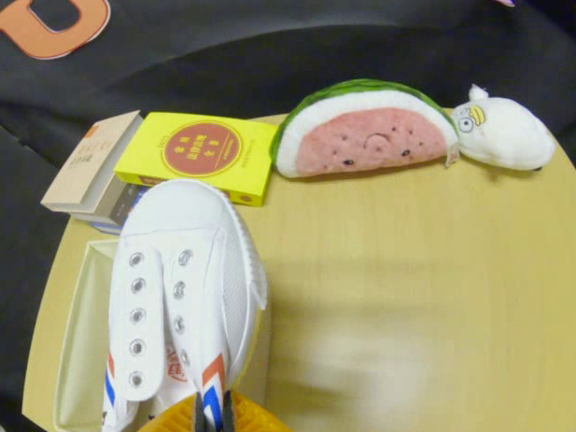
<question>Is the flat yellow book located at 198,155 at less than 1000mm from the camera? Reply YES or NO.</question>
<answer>YES</answer>
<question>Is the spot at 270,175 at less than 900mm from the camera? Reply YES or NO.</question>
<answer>YES</answer>
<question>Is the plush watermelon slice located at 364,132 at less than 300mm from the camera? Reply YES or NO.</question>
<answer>NO</answer>
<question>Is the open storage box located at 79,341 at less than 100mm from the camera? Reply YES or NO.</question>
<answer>NO</answer>
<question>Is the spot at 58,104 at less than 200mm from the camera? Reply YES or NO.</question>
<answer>NO</answer>
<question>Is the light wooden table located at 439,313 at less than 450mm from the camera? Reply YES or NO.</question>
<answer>YES</answer>
